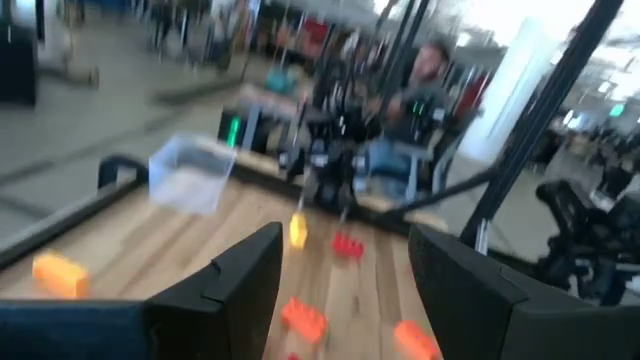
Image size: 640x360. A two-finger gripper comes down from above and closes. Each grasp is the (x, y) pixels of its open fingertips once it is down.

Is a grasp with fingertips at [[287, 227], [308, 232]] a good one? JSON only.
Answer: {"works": true}

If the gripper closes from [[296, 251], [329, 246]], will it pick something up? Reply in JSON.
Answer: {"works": false, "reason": "misses"}

